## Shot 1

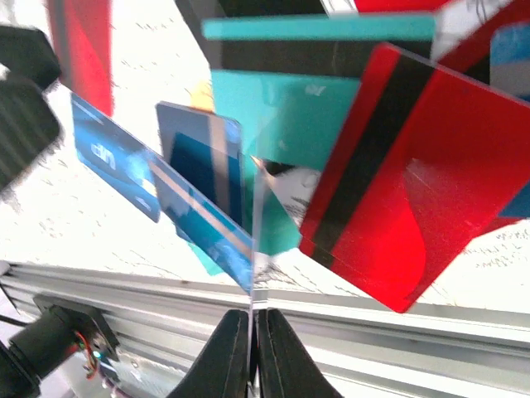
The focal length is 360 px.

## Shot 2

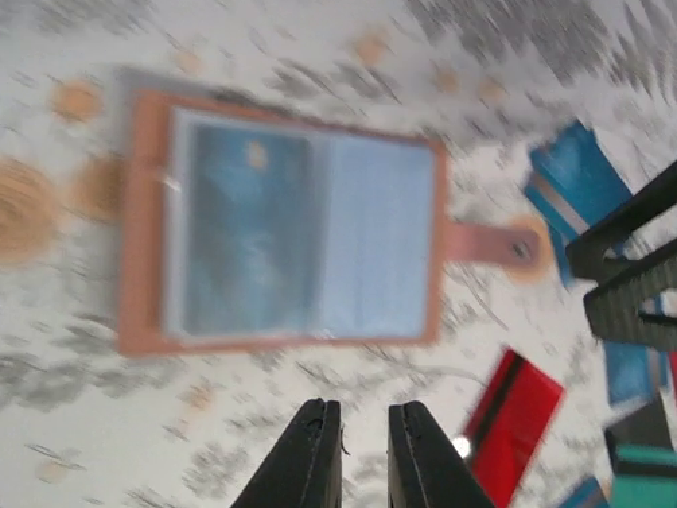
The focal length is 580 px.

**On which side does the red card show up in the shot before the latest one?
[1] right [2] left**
1

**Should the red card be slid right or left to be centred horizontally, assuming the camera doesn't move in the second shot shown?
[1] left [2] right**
1

